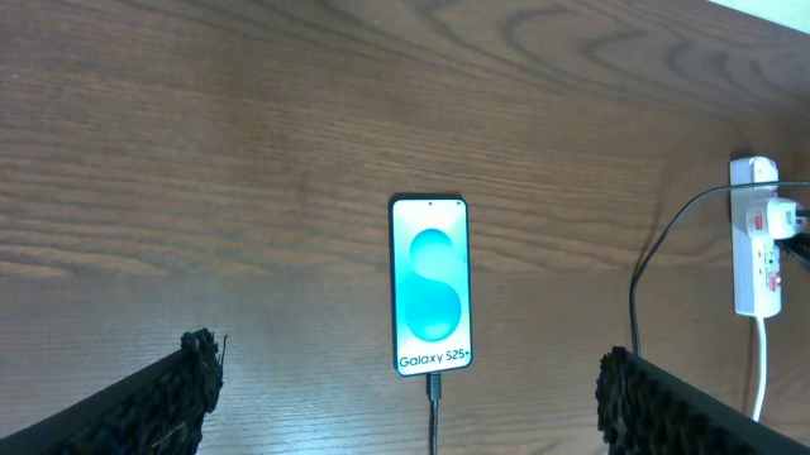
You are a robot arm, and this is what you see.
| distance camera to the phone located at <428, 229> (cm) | 37.2 |
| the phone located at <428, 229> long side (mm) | 160 |
